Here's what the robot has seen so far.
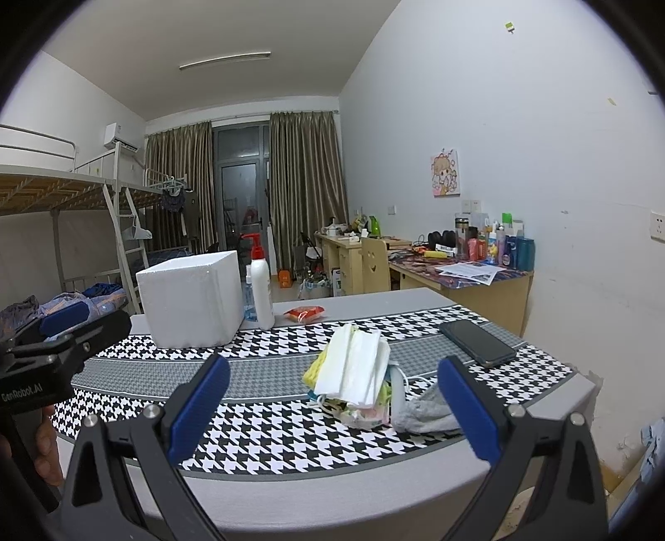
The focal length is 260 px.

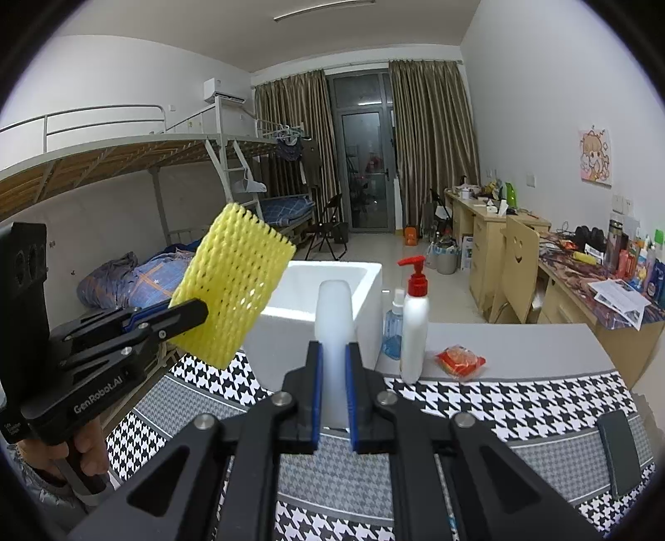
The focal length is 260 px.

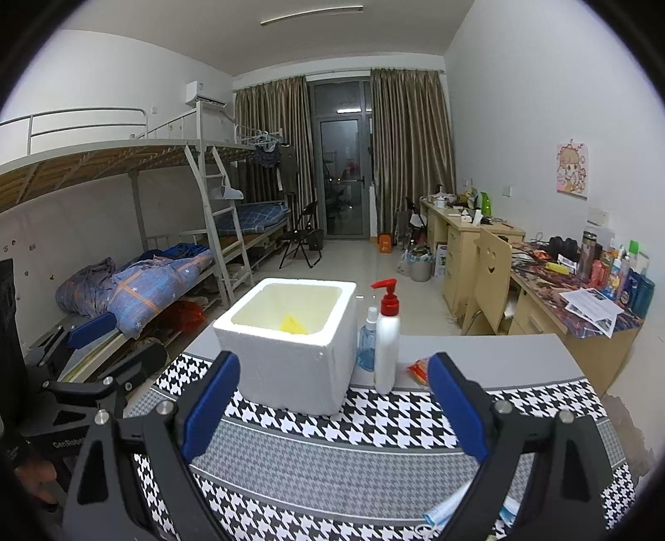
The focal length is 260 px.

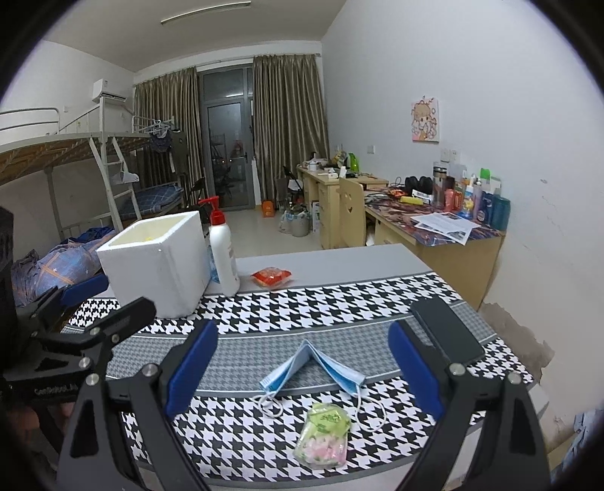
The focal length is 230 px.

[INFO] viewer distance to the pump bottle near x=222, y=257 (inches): 16
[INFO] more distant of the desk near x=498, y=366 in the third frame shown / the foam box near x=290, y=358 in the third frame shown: desk
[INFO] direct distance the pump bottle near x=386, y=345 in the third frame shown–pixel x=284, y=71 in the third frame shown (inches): 173
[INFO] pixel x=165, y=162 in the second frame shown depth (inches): 73
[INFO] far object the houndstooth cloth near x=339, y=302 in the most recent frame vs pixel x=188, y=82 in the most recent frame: pixel x=188, y=82 in the most recent frame
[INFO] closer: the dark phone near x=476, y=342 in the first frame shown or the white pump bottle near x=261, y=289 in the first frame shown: dark phone
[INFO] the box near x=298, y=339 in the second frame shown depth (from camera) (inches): 12
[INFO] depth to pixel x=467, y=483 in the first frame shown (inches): 6
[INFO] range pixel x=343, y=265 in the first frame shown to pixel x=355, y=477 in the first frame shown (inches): 81
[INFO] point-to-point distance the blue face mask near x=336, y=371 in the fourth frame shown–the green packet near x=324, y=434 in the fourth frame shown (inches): 4
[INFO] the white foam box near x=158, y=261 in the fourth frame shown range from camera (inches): 13
